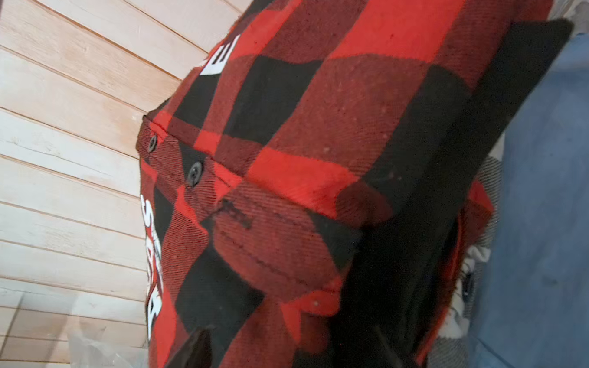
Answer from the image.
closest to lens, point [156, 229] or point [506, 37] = Point [506, 37]
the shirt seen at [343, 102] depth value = 95 millimeters
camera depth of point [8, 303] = 506 millimeters
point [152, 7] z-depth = 351 millimeters
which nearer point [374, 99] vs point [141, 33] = Point [374, 99]
